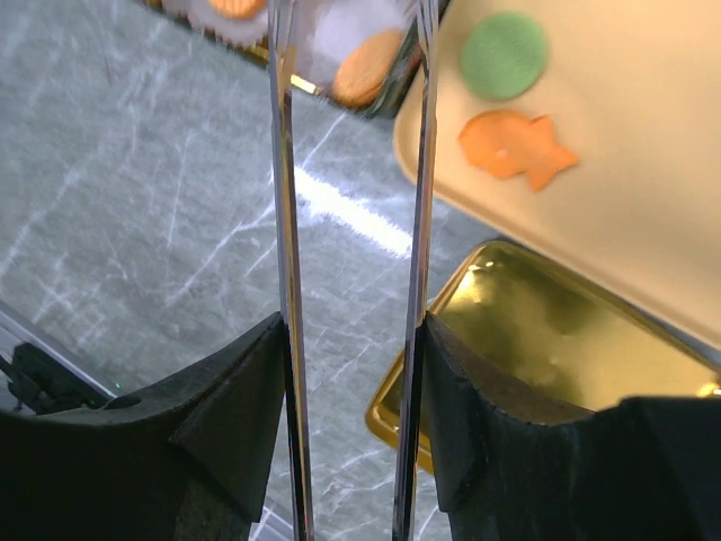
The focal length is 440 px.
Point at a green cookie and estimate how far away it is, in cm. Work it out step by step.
Pixel: (504, 53)
Endpoints: (475, 27), (532, 84)
Size in pixels = √((532 − 475)² + (84 − 27)²) = 81 px
Physical size ≈ 4.4 cm
Depth = focal length × physical size / size in pixels = 440 × 4.4 / 81 = 23.9 cm
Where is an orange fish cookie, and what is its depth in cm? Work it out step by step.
Pixel: (504, 143)
Endpoints: (489, 112), (543, 188)
Size in pixels = √((543 − 489)² + (188 − 112)²) = 93 px
Physical size ≈ 5.3 cm
Depth = focal length × physical size / size in pixels = 440 × 5.3 / 93 = 25.1 cm
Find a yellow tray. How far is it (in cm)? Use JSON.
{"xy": [629, 87], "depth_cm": 23.1}
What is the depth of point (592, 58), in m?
0.232
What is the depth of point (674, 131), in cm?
23.0
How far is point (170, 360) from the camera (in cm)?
39.4
